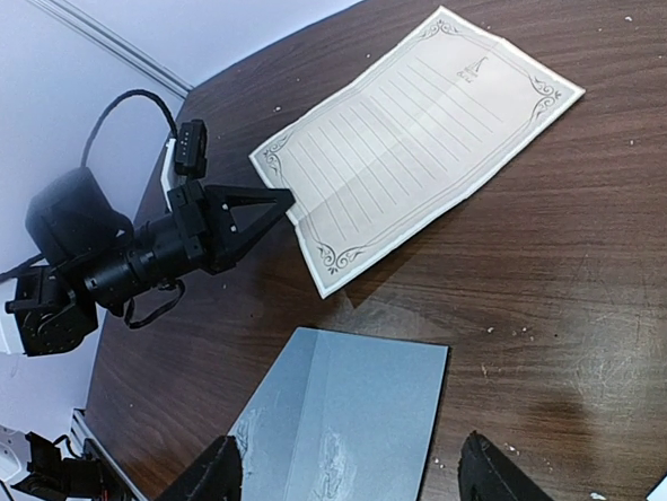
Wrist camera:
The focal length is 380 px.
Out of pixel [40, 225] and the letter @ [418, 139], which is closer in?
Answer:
pixel [40, 225]
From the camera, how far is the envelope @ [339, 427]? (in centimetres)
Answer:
approx. 25.8 centimetres
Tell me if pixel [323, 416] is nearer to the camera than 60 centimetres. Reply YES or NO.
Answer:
YES
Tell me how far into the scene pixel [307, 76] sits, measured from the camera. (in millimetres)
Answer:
approx. 462 millimetres
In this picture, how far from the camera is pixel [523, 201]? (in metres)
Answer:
approx. 0.237 metres
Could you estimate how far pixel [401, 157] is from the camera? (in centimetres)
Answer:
approx. 31.3 centimetres
